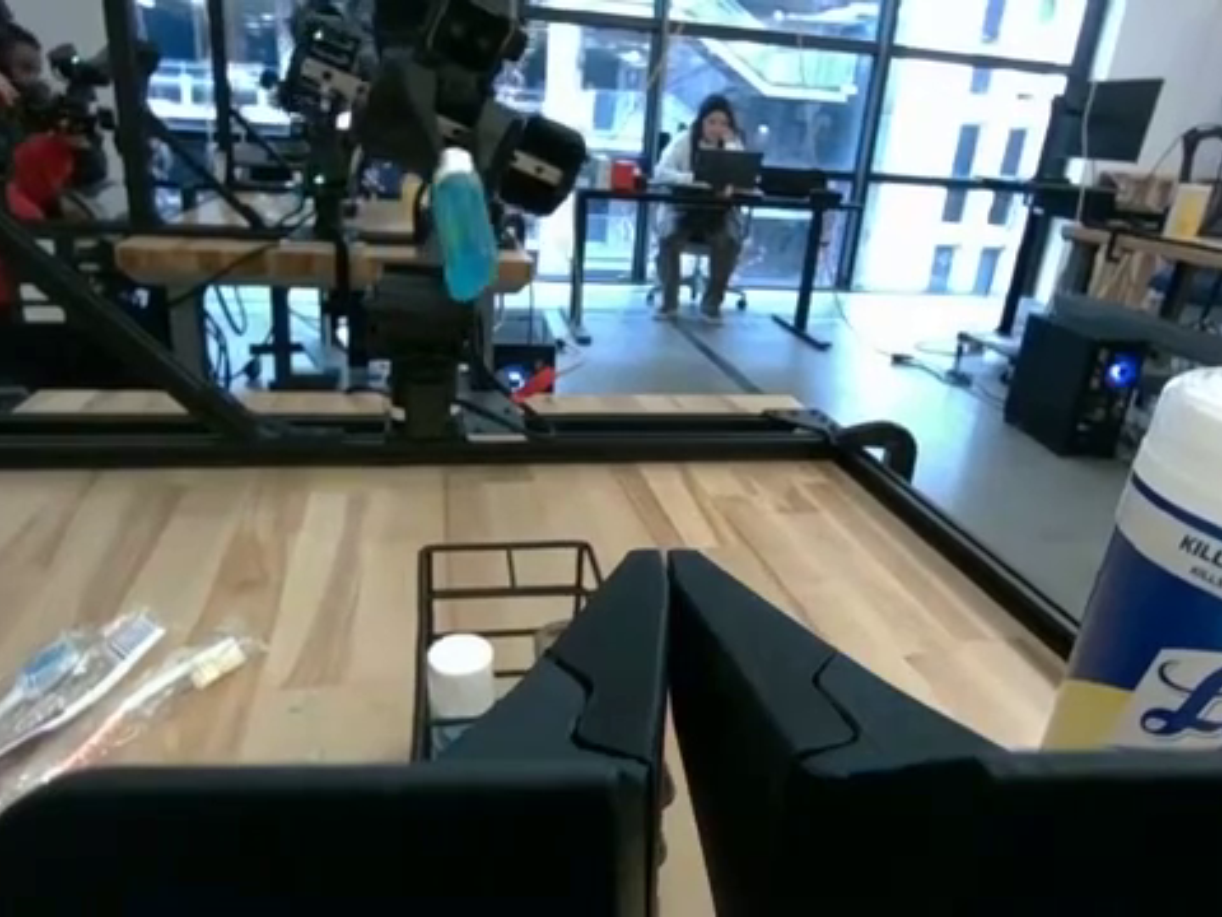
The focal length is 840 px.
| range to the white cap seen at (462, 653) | 11 in. |
